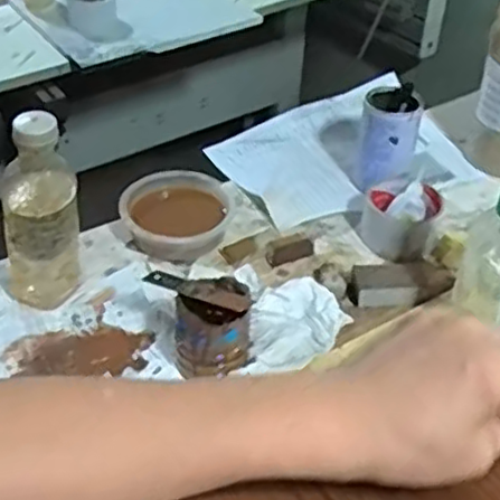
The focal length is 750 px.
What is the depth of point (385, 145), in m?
0.865
